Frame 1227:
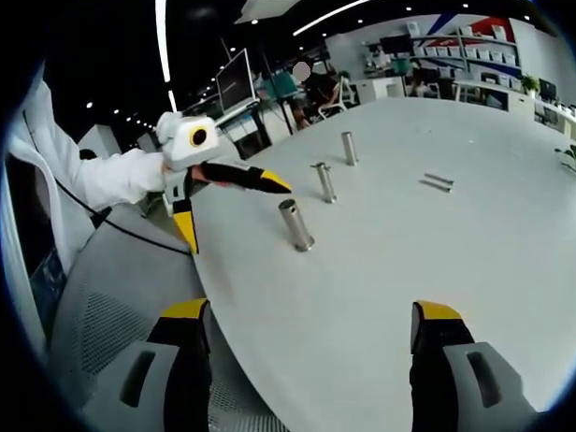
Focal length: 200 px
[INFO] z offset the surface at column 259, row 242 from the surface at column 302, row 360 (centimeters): 14.4
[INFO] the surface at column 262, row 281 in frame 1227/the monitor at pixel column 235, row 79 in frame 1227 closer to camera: surface at column 262, row 281 in frame 1227
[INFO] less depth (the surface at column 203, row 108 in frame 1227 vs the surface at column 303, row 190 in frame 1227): surface at column 303, row 190 in frame 1227
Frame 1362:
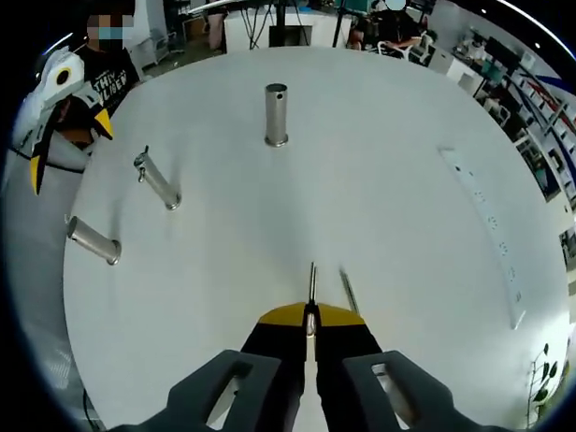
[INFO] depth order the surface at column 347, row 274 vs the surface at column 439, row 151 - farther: surface at column 439, row 151
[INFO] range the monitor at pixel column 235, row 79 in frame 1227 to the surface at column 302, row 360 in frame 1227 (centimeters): 95.3
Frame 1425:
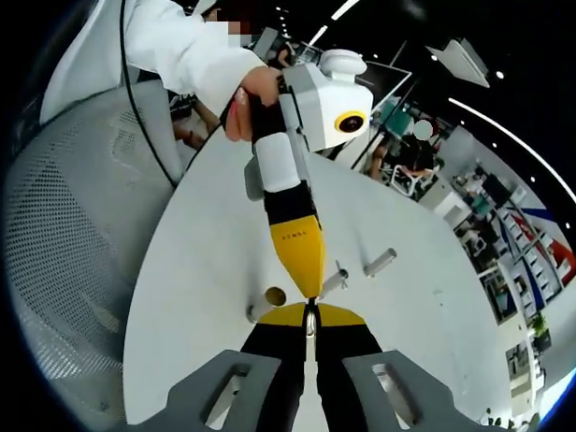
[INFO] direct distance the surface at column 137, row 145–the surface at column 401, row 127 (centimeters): 193.9
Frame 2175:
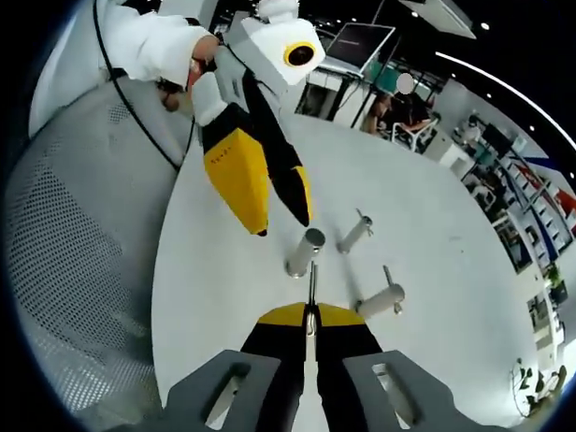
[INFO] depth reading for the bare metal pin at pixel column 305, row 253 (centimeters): 17.4
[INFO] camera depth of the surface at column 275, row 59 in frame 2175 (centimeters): 11.8
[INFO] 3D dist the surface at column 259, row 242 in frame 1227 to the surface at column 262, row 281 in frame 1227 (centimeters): 7.0
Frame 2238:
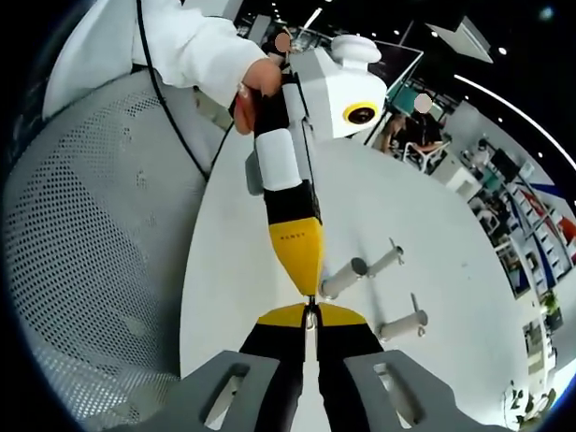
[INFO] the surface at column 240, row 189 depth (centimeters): 27.1
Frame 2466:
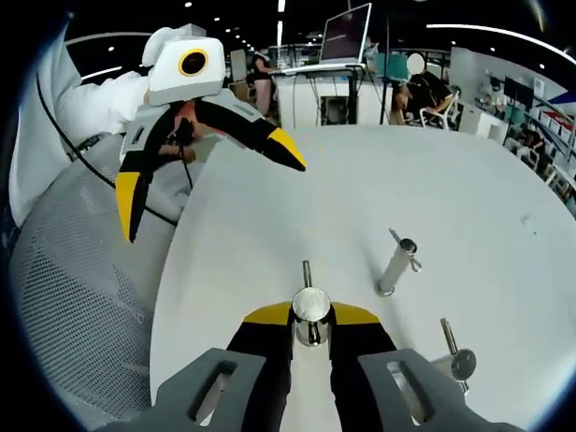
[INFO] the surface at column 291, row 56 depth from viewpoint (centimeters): 333.4
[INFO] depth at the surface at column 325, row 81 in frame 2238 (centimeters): 10.1
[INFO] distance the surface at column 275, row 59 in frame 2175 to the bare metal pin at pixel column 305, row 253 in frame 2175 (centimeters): 16.6
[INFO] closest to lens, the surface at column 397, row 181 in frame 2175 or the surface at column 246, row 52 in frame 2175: surface at column 246, row 52 in frame 2175
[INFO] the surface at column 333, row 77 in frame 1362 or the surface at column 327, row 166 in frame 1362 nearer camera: surface at column 327, row 166 in frame 1362
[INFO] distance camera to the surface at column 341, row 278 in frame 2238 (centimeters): 17.7
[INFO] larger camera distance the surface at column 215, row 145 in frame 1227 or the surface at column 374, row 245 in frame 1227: surface at column 215, row 145 in frame 1227
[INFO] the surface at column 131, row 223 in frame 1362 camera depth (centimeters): 15.4
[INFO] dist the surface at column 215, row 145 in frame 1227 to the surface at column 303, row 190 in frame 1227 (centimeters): 17.0
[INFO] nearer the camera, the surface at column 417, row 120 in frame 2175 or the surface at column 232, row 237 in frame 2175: surface at column 232, row 237 in frame 2175
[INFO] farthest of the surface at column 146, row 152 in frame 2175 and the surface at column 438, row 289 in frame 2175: surface at column 438, row 289 in frame 2175
